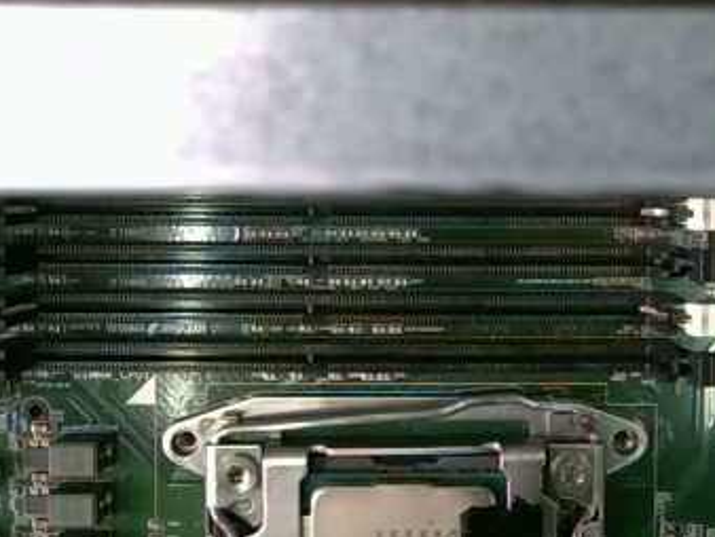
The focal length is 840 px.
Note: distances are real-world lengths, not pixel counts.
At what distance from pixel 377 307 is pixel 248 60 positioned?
15.1 cm

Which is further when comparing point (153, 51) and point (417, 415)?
point (417, 415)

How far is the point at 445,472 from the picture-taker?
178 mm

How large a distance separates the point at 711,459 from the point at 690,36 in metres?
0.171

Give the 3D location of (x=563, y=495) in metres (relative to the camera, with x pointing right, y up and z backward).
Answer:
(0.043, -0.047, -0.176)

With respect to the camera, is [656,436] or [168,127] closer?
[168,127]

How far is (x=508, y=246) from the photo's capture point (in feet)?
0.575

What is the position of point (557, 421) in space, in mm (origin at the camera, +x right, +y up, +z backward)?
(42, -32, -177)

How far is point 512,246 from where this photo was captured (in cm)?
17.5

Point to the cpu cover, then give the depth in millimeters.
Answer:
(409, 440), 180 millimeters

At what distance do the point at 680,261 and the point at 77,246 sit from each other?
124 mm

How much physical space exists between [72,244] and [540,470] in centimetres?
10.8

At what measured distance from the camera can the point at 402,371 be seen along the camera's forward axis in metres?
0.180

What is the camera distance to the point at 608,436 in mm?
179

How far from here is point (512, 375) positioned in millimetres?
178

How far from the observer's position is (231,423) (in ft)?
0.597

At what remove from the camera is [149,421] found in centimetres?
18.7

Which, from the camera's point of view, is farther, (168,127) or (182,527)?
(182,527)
